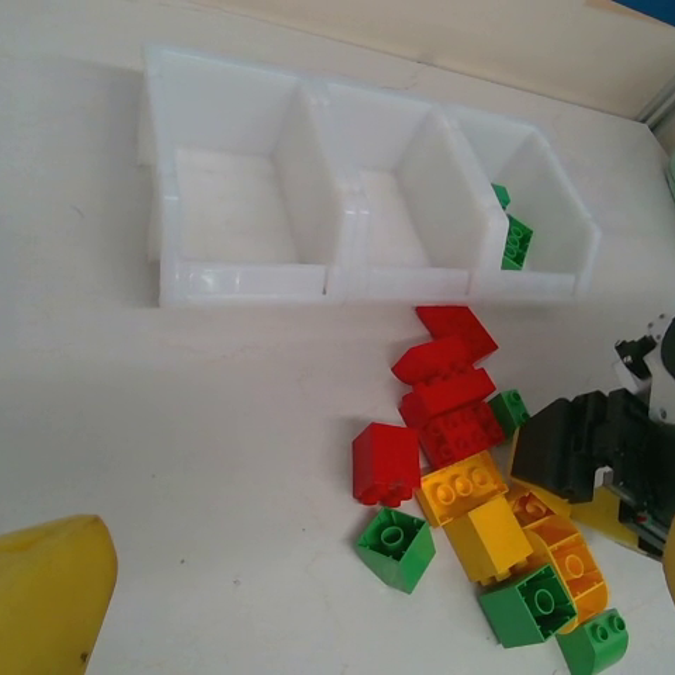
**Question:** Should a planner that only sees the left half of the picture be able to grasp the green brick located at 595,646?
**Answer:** No

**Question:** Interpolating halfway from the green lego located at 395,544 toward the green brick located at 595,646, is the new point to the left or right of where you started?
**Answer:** Right

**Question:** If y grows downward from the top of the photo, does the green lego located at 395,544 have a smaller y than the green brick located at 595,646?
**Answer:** Yes

